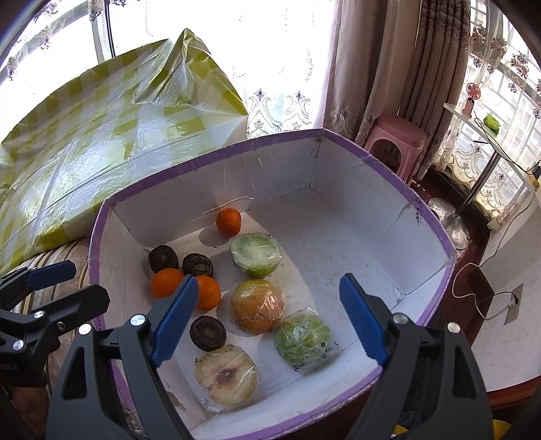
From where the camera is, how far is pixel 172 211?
0.794ft

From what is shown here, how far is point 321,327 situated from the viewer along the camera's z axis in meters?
0.189

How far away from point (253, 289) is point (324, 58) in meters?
1.047

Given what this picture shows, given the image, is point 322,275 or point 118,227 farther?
point 322,275

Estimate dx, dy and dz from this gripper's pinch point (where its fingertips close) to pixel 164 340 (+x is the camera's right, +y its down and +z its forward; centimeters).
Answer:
(-4.3, 1.0, -6.3)

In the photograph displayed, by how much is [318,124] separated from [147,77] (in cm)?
91.9

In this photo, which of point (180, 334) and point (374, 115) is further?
point (374, 115)

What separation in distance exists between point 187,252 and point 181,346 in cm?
12.7

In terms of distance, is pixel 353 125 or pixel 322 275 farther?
pixel 353 125

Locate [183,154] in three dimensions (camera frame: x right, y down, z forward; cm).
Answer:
(-10.4, -8.3, 22.7)

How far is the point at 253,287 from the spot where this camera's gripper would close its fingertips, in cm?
9.4

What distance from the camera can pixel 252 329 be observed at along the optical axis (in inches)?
7.91

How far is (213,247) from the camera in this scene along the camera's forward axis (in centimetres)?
27.6

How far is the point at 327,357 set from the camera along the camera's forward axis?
188 mm

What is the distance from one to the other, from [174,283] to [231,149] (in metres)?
0.165

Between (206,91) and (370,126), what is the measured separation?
2.983ft

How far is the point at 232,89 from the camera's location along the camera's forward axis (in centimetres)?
27.4

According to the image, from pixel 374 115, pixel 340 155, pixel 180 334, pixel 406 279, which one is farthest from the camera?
pixel 374 115

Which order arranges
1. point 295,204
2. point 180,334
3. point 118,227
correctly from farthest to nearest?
1. point 295,204
2. point 118,227
3. point 180,334

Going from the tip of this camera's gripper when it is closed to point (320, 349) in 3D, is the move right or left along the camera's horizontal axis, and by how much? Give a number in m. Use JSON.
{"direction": "right", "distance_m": 0.048}

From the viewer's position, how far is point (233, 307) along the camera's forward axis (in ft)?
0.690

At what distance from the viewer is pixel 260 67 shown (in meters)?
0.740

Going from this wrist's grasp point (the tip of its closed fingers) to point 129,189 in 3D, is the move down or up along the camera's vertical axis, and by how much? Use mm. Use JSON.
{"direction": "up", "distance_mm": 73}

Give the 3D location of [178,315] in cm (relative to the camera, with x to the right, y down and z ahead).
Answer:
(-4.2, 4.3, 8.3)

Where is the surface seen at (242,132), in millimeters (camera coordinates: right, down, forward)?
(-37, -122, 262)

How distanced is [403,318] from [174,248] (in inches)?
10.95

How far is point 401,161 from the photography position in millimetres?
877
